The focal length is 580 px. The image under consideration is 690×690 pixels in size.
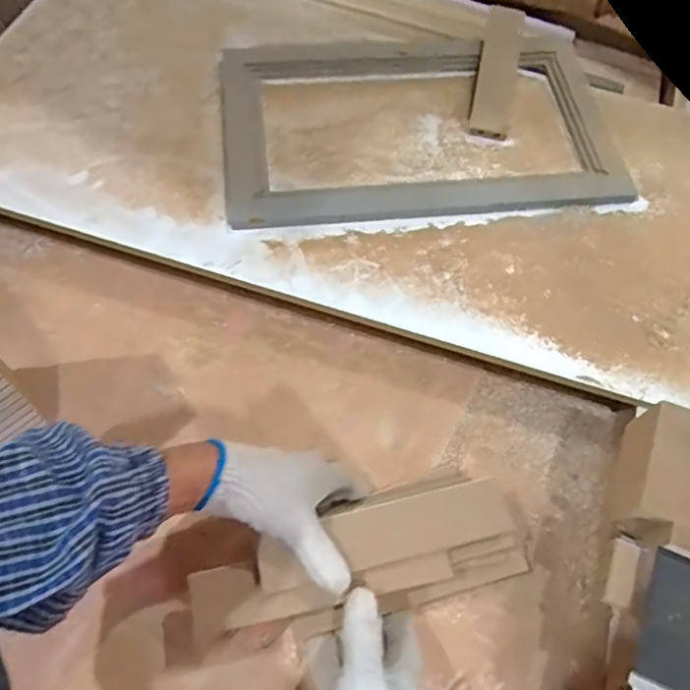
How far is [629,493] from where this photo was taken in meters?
0.41

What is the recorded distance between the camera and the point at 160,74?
2.302 ft

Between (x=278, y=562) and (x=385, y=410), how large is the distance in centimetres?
19.1

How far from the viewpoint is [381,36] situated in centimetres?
75.7

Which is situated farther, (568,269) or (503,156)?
(503,156)

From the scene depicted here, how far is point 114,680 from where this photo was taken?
456 mm

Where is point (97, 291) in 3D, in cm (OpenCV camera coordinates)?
(-26.1, -5.7, 61.8)

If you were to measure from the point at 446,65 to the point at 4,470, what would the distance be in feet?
2.16

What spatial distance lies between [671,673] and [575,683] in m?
0.13

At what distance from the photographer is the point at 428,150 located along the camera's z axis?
65.4 centimetres

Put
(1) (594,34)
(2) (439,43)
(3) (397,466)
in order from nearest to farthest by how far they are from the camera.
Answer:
1. (3) (397,466)
2. (2) (439,43)
3. (1) (594,34)

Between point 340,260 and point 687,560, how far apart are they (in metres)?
0.38

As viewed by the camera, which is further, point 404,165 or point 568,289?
point 404,165

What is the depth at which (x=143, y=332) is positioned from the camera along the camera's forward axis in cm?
59.7

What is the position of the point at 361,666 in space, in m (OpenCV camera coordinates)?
(0.010, 0.203, 0.369)

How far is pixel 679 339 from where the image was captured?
55.4cm

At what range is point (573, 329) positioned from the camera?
0.55 meters

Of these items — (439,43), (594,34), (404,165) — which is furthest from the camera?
(594,34)

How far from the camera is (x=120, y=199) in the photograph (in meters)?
0.60

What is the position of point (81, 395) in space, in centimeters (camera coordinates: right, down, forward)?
(-25.4, 4.9, 56.2)

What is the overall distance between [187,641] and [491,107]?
633mm

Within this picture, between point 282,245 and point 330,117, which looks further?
point 330,117

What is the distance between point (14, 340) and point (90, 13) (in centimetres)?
45.2
